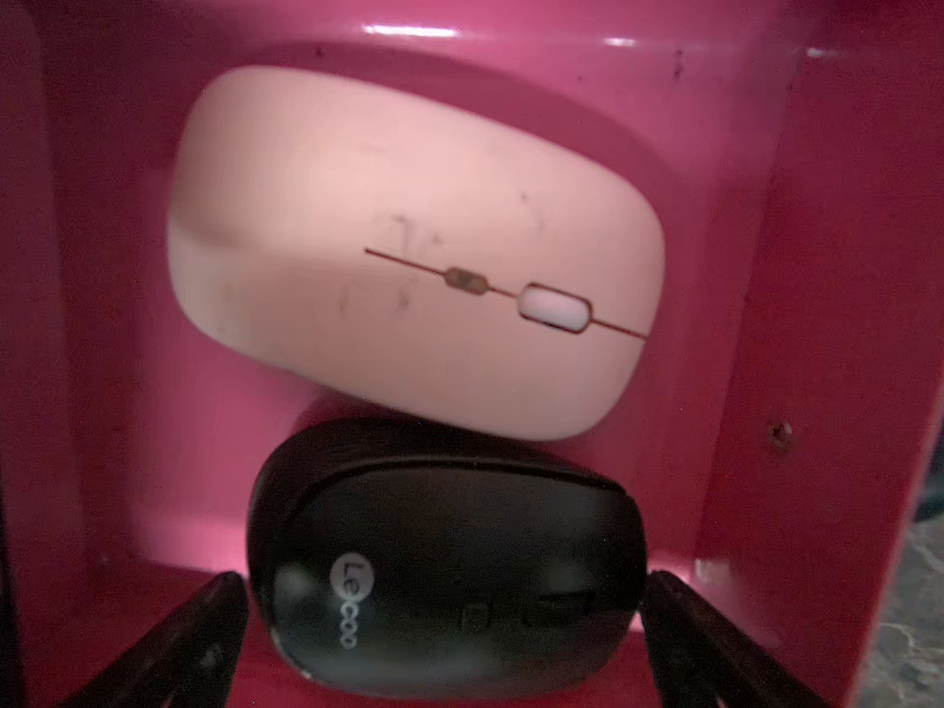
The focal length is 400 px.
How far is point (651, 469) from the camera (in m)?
0.108
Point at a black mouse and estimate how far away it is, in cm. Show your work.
Pixel: (447, 556)
Edges: (248, 544), (644, 582)
Apparent size = √((644 − 248)² + (582 − 544)²) = 398 px
Actual size ≈ 9.1 cm
Distance = focal length × actual size / apparent size = 400 × 9.1 / 398 = 9.1 cm
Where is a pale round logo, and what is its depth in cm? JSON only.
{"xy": [353, 573], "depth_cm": 8.2}
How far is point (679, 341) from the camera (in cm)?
10.2
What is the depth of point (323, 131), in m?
0.075
